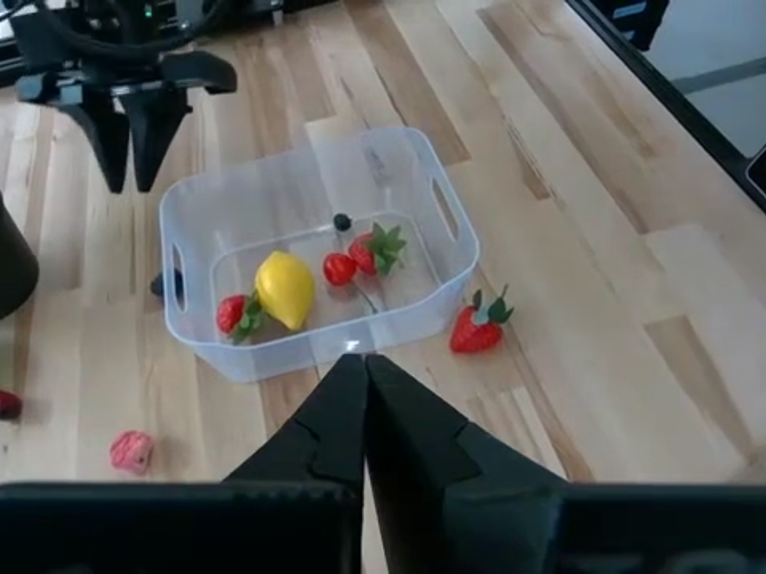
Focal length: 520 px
If a box is put right beside the yellow lemon near (286,287) on its left-hand side in the picture, is it horizontally closer to the strawberry near (477,324) than the yellow lemon near (286,287) is?
Answer: no
Does the yellow lemon near (286,287) sit sideways between the strawberry near (477,324) and the image's right edge?
Answer: no
